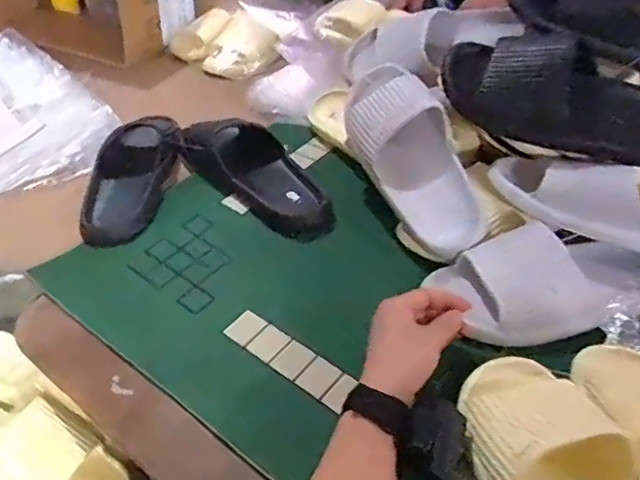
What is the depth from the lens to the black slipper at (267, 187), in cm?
76.5
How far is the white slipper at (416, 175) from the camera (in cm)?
68.8
